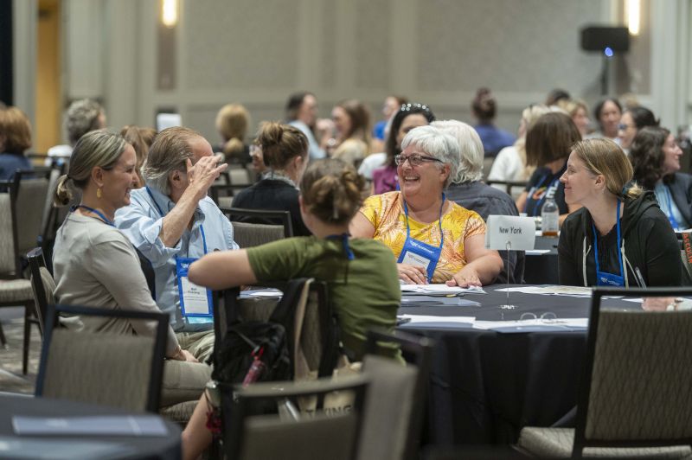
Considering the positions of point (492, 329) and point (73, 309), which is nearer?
point (73, 309)

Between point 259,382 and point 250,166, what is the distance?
10.6m

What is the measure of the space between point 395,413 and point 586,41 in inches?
767

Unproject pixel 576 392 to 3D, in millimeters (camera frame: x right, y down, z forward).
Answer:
(686, 485, 5483)

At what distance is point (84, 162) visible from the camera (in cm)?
575

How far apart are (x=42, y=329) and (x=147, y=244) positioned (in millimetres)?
462

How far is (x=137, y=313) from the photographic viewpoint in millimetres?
4461

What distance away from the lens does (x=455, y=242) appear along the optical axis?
7136 millimetres

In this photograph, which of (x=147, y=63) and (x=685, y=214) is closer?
(x=685, y=214)

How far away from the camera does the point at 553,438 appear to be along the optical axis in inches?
201

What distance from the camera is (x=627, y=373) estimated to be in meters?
4.76

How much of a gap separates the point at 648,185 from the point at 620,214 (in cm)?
304

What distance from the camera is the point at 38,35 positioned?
24.8 meters

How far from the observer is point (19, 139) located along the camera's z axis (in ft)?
40.8

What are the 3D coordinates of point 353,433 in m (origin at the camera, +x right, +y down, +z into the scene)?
(0.01, 0.40, 3.57)

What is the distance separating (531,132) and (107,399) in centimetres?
674

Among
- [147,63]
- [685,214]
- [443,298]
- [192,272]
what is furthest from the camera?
[147,63]

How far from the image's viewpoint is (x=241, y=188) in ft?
36.8

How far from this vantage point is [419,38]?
22.8m

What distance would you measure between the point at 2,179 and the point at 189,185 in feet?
19.1

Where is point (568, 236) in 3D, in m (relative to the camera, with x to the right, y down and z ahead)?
(0.84, 0.02, 6.94)

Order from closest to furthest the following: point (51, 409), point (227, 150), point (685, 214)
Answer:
1. point (51, 409)
2. point (685, 214)
3. point (227, 150)

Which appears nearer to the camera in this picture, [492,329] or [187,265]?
[492,329]
